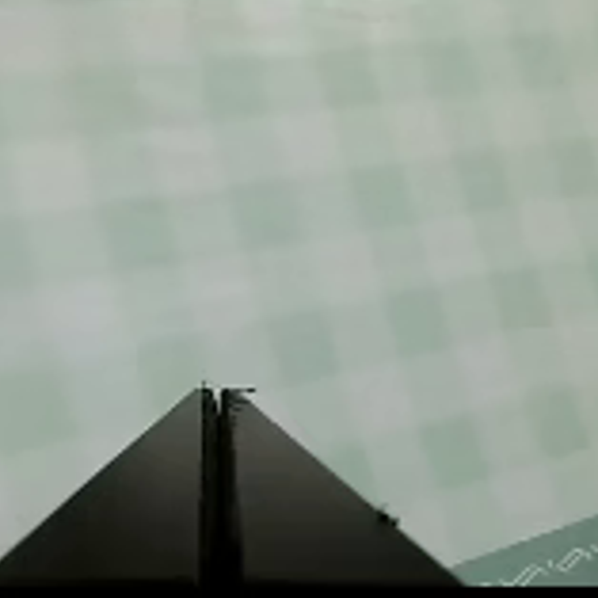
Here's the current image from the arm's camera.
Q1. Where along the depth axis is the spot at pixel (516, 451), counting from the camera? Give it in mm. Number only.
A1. 549

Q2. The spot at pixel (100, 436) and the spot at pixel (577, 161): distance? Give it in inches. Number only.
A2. 14.4

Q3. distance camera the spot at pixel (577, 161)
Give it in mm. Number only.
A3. 618

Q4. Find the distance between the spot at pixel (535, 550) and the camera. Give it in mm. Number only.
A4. 539

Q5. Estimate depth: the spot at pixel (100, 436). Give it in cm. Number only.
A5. 44.6

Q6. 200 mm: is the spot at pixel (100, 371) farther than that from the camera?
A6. yes

